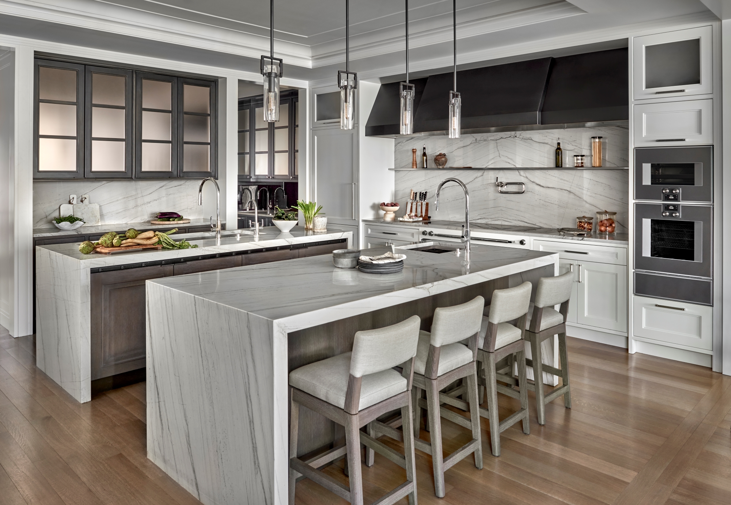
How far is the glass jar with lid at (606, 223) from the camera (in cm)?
516.4
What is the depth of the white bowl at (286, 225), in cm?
531.6
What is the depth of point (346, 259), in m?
3.285
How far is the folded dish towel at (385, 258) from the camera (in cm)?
318.4
